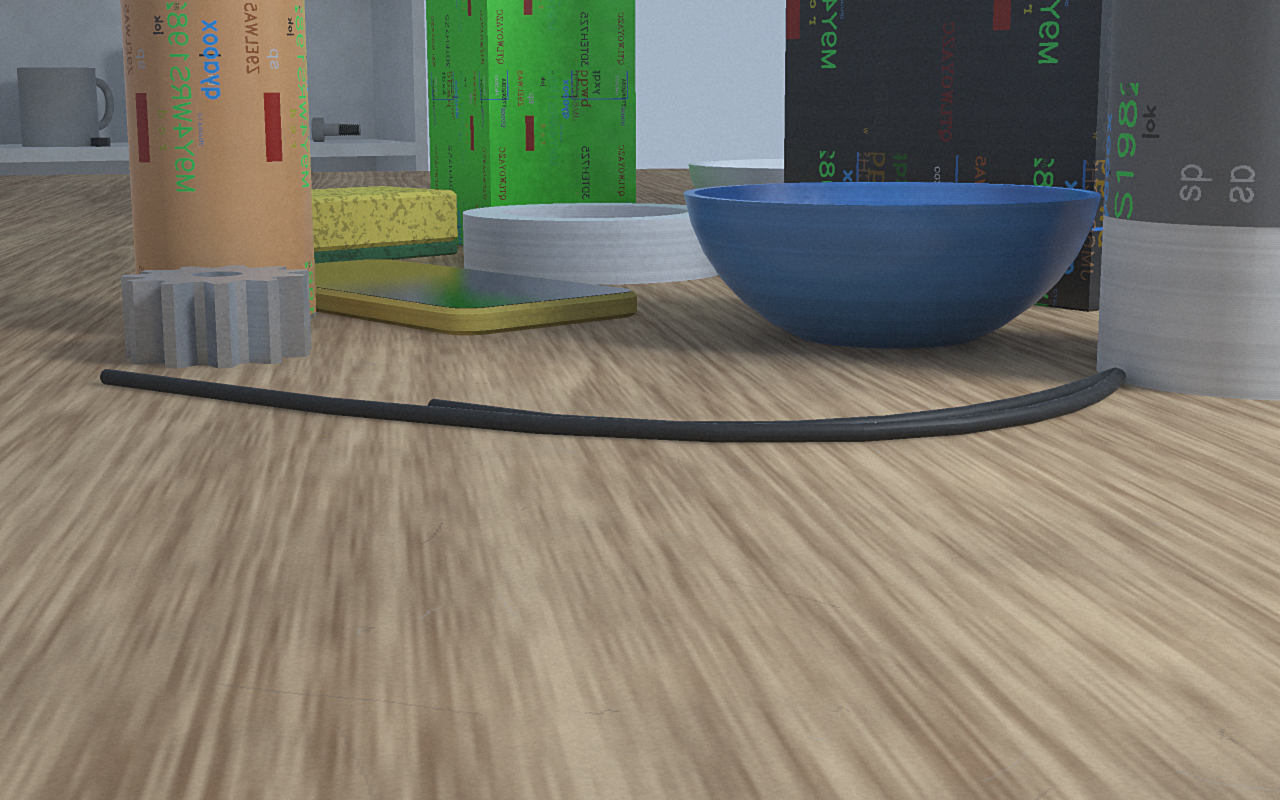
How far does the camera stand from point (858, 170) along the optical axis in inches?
24.71

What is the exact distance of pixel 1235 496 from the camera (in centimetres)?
29.8

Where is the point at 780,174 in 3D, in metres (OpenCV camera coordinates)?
(0.062, -0.100, 0.745)

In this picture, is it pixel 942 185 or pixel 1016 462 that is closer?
pixel 1016 462

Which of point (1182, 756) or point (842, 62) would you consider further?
point (842, 62)

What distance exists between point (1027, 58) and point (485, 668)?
0.406 metres

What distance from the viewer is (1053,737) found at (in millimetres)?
187

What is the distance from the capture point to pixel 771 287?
463 millimetres

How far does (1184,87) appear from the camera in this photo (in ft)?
1.280

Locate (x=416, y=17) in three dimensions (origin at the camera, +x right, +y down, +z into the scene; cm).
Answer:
(-27.3, -46.7, 205.8)

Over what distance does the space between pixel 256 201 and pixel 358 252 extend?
23.2 centimetres

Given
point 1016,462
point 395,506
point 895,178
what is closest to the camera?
point 395,506

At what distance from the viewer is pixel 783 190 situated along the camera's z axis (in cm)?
54.1

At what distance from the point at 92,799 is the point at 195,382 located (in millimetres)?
237

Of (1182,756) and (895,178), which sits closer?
(1182,756)

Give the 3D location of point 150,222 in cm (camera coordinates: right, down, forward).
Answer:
(-14.3, -5.2, 49.1)

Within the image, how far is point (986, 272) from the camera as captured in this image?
0.446 m

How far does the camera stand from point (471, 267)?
0.665 metres

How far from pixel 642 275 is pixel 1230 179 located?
0.285m

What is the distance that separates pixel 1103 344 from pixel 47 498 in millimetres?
258

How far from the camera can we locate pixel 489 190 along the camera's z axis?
766 millimetres

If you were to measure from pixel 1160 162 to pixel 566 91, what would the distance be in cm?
41.7

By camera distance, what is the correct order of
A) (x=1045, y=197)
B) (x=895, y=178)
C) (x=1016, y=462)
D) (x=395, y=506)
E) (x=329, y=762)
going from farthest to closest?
(x=895, y=178)
(x=1045, y=197)
(x=1016, y=462)
(x=395, y=506)
(x=329, y=762)
